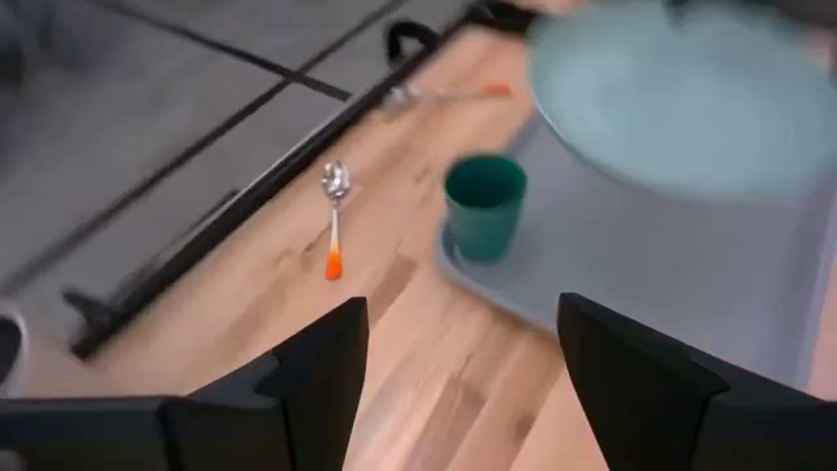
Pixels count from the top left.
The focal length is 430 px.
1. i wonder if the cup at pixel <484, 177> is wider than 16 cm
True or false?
False.
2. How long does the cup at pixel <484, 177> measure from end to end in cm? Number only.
11.0
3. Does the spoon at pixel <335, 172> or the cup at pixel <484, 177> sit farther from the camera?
spoon
